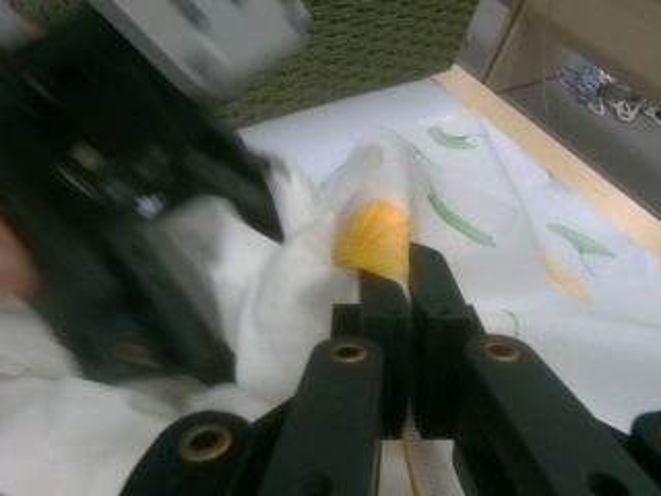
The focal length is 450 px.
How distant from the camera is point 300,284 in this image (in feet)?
0.520

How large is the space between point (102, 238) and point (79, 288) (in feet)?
0.052

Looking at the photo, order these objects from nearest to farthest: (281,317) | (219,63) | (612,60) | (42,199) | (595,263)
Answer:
(219,63) < (42,199) < (281,317) < (595,263) < (612,60)

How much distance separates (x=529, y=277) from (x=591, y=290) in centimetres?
5.8

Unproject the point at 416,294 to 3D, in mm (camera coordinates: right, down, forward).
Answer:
(17, 9, 86)

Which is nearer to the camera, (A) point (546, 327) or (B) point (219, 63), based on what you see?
(B) point (219, 63)

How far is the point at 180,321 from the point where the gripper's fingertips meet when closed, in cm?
7.3

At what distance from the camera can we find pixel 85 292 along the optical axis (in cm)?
13.3

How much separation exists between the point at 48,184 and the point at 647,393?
337mm

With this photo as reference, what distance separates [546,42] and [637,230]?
1716 millimetres

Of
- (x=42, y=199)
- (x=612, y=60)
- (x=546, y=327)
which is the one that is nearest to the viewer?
(x=42, y=199)

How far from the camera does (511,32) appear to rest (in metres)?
1.599

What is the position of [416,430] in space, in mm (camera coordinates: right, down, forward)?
(15, 33, 79)

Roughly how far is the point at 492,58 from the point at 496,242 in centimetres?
161.2

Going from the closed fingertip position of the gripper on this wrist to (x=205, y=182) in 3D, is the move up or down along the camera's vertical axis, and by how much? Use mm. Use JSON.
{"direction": "up", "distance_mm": 32}

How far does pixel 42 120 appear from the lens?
0.421 feet

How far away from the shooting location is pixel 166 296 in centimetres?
14.3

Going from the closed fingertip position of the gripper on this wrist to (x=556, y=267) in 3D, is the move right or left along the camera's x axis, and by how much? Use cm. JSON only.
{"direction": "right", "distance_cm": 16.3}

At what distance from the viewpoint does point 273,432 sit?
0.203 feet

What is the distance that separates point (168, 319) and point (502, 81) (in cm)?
195.7

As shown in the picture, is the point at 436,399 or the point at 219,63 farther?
the point at 219,63

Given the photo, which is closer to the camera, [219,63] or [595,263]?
[219,63]

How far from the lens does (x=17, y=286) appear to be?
12.9cm

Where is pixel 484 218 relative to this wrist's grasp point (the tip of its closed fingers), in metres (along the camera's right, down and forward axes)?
(0.106, -0.030, 0.234)

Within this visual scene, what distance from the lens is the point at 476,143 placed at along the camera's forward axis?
1.356 ft

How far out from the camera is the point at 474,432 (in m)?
0.067

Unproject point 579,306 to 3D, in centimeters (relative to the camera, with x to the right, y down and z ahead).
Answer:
(18.4, 4.3, 32.0)
